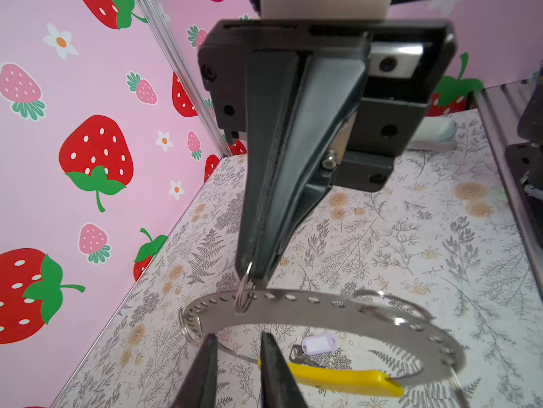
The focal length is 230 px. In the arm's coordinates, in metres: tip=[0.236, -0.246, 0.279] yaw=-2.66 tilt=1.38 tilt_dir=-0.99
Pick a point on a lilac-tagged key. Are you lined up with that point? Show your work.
Lilac-tagged key: at (317, 343)
Going straight down, the gripper lands: below the picture
Gap right in the picture: about -0.012 m
Gap up in the picture: about 0.101 m
Picture right, in the arm's axes = (cos(yaw), sin(yaw)) = (cos(-2.66), sin(-2.66)) = (-0.886, -0.463)
Picture up, in the arm's axes = (-sin(yaw), cos(yaw)) = (0.463, -0.886)
Move = gap right * picture right + gap up * picture up = -0.012 * (-0.886, -0.463) + 0.101 * (0.463, -0.886) = (0.057, -0.084) m
New position = tip + move = (0.236, -0.246) + (0.057, -0.084) = (0.293, -0.330) m
Length of the move = sqrt(0.057^2 + (-0.084)^2) = 0.102 m
Lined up (within 0.02 m)? 0.102 >= 0.02, so no
